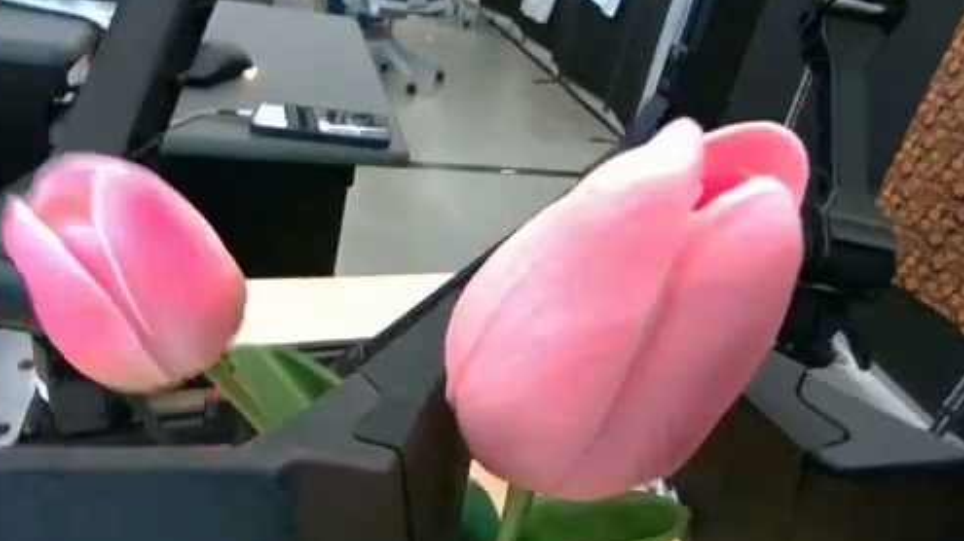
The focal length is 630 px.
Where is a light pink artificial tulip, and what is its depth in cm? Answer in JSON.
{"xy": [620, 312], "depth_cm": 6.4}
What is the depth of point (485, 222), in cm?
247.7
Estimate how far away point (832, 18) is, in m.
0.63
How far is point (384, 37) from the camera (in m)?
3.67
